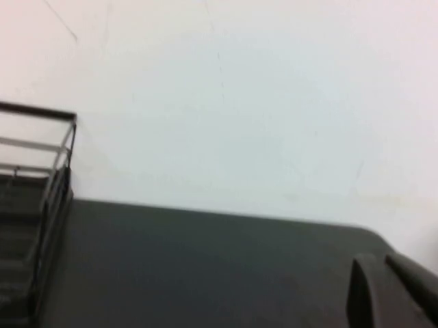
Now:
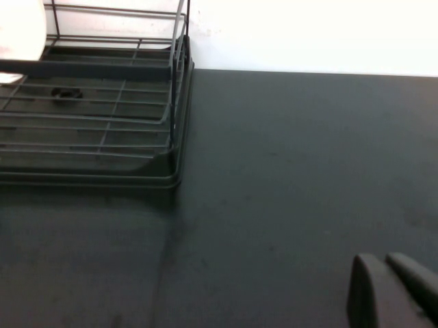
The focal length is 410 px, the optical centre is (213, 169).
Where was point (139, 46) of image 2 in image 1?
[17, 174]
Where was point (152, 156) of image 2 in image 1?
[9, 298]
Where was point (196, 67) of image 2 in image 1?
[74, 197]
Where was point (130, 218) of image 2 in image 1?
out of view
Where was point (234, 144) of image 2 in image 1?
[103, 283]
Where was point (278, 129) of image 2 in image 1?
[149, 266]
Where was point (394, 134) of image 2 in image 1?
[254, 274]
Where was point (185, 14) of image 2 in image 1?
[68, 148]
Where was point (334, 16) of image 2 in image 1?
[206, 163]
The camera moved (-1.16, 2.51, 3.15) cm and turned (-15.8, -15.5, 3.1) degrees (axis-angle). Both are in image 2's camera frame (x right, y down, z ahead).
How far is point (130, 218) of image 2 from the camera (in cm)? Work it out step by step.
Same point in image 1: out of view, so can't triangulate
Depth ~ 36.4 cm
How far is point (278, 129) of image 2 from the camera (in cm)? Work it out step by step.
Same point in image 1: (149, 266)
Lens distortion: small
Without the rotation = (149, 266) rotated by (15.8, 15.5, -3.1) degrees = (264, 151)
Disparity in y = 151 - 129 = 22 px
Pixels from centre = 151 - 169 = -18 px
Depth = (focal length * move down - pixels from centre * move ahead) / disparity = (410 * 2.51 - (-18) * 3.15) / 22 = (1029.1 - (-56.7)) / 22 = 1085.8 / 22 = 49.4 cm
